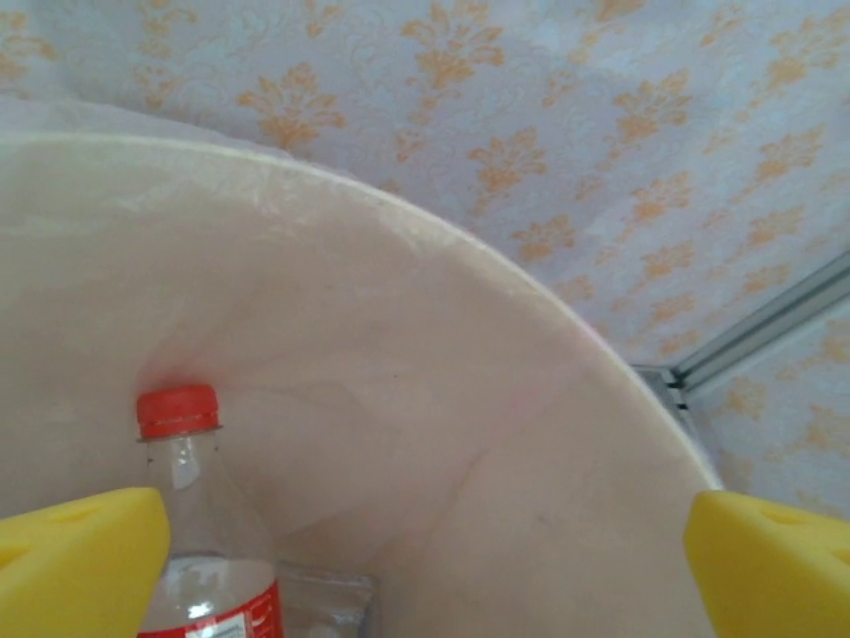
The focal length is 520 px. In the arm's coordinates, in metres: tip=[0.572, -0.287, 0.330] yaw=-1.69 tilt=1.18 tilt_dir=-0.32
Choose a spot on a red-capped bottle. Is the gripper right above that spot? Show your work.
Red-capped bottle: pixel (175, 411)
Going straight down, the gripper lands at: (266, 629)
Gap right in the picture: about -0.053 m
Gap up in the picture: about 0.069 m
Picture right, in the arm's axes = (cos(yaw), sin(yaw)) = (cos(-1.69), sin(-1.69)) = (-0.119, -0.993)
Picture up, in the arm's axes = (-sin(yaw), cos(yaw)) = (0.993, -0.119)
Move = gap right * picture right + gap up * picture up = -0.053 * (-0.119, -0.993) + 0.069 * (0.993, -0.119) = (0.075, 0.044) m
Target = tip + move = (0.572, -0.287) + (0.075, 0.044) = (0.647, -0.243) m
Length of the move = sqrt(0.075^2 + 0.044^2) = 0.087 m
Lined up (within 0.02 m)? 0.087 >= 0.02, so no
